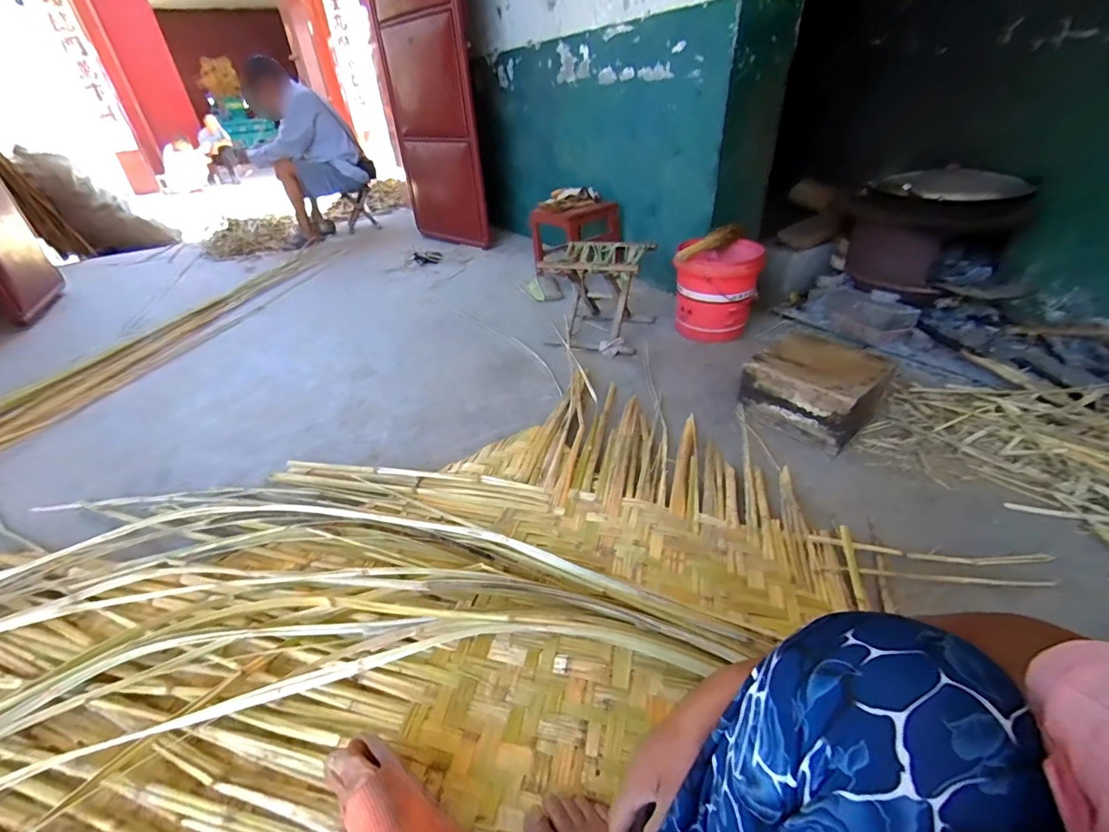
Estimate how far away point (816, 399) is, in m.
1.043
